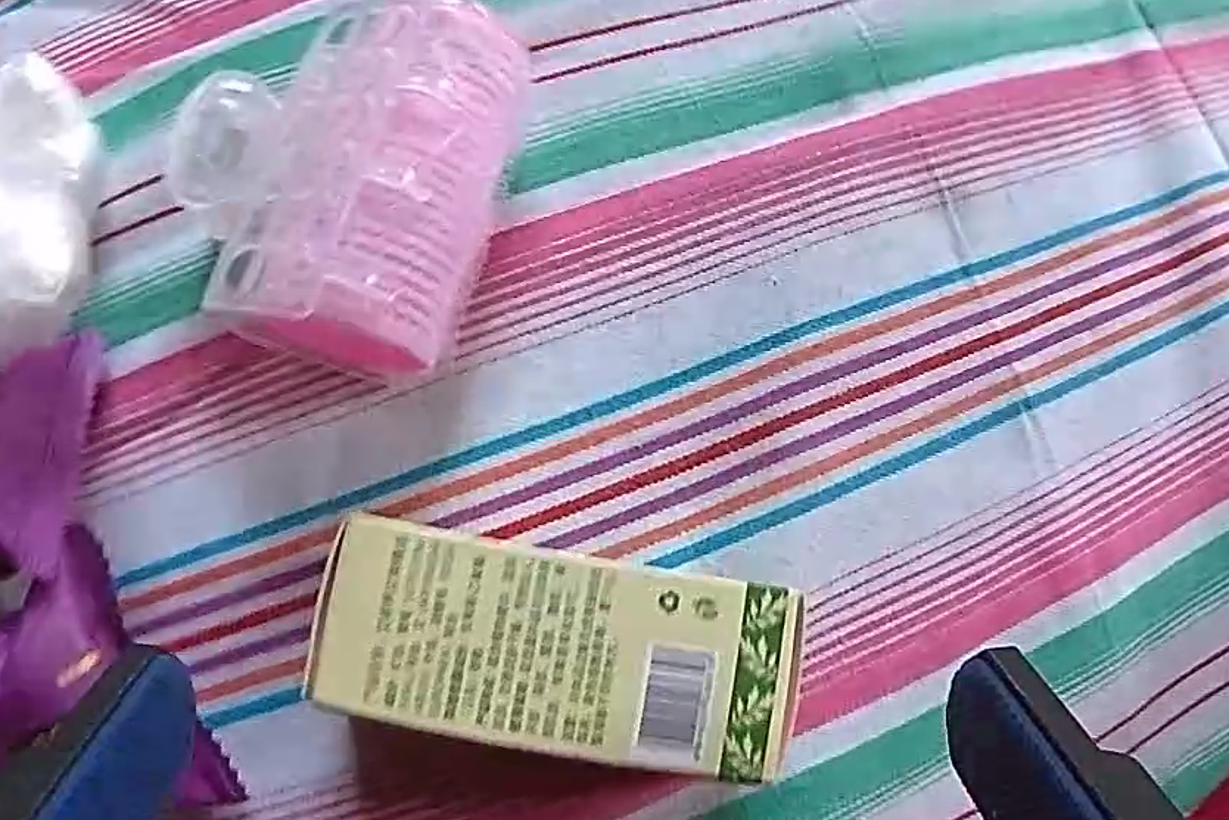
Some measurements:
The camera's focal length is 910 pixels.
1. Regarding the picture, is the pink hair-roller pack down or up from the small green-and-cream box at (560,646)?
up
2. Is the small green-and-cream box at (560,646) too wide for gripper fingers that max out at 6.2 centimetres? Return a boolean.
false
